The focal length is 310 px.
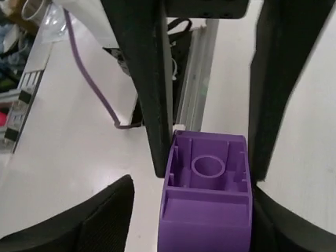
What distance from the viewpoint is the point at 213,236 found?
100 millimetres

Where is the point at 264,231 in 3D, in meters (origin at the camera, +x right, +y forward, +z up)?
(0.029, 0.088, -0.032)

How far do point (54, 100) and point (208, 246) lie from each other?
772 mm

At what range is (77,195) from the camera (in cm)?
61.3

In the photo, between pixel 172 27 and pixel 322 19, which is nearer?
pixel 322 19

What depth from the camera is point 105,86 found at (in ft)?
2.32

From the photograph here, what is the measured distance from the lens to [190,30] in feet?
2.04

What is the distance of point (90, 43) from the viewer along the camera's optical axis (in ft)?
2.67

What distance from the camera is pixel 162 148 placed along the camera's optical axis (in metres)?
0.12

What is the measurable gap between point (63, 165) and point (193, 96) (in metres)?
0.33

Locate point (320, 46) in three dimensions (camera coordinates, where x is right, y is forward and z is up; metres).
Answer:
(0.230, 0.450, 0.121)

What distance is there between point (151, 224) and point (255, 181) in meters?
0.39

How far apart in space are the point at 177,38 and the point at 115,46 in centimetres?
19.2

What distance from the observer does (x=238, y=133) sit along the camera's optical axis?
0.47 meters

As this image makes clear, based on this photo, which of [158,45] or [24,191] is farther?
[24,191]

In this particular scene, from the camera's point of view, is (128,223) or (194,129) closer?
(128,223)

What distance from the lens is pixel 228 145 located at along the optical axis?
5.06 inches
